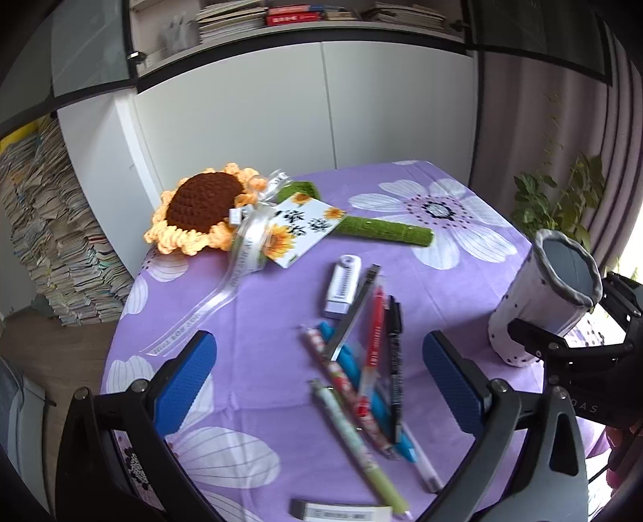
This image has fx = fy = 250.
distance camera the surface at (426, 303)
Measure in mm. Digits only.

228

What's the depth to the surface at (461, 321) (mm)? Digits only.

206

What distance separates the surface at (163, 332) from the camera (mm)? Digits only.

230

